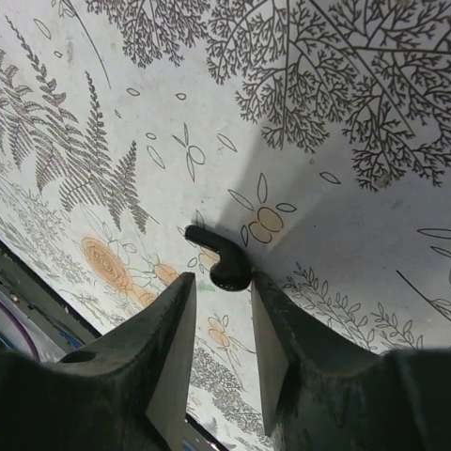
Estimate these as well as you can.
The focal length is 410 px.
Compute the depth of the rounded black earbud in camera coordinates. -> 14.7 centimeters
Where does the rounded black earbud sit laterally compared with the fingertips? -> Right 0.2 centimeters
